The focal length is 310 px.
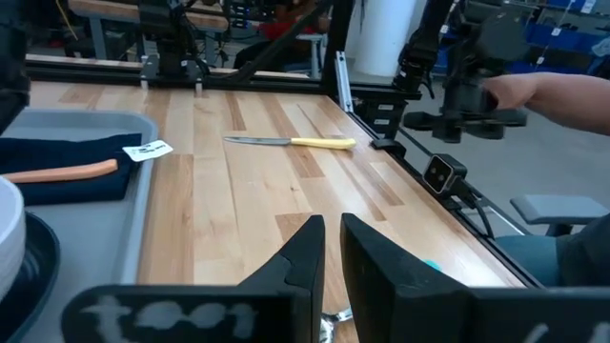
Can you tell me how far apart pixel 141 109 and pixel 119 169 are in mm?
235

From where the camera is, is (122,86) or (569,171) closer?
(122,86)

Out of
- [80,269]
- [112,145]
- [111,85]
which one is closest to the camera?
[80,269]

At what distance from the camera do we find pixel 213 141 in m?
0.485

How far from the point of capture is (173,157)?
426mm

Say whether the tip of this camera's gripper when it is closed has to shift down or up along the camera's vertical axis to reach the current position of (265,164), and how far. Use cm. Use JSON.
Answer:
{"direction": "up", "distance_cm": 3.4}

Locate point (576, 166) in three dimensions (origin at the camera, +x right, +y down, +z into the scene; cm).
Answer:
(254.1, -8.0, 288.1)

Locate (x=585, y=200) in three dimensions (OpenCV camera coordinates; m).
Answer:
(0.846, 0.079, 0.927)

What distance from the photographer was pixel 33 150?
351 mm

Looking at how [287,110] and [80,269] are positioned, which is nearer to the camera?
[80,269]

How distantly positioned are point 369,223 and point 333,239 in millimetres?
59

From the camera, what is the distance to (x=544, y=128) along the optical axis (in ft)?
12.432

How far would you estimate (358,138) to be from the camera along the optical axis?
0.578 metres

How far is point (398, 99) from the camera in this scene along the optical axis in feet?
2.773

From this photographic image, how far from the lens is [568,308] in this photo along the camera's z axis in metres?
0.036

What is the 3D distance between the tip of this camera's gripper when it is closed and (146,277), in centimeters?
22.0

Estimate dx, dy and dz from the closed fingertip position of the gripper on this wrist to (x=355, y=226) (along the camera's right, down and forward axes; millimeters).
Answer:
(4, -3, -16)

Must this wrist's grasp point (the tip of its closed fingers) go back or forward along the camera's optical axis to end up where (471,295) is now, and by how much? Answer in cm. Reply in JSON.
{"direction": "back", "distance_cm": 7.3}

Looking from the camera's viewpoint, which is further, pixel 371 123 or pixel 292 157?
pixel 371 123

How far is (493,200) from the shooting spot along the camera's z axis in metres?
2.134

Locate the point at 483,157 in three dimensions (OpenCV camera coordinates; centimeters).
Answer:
(157.8, -15.2, 274.0)

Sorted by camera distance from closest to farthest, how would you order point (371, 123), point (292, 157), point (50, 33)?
point (292, 157) → point (371, 123) → point (50, 33)

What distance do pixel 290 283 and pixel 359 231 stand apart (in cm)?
3.5

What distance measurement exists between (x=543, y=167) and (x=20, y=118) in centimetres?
343.7

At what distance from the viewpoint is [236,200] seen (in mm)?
367

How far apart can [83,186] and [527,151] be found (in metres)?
3.651

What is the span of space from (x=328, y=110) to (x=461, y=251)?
42.3 cm
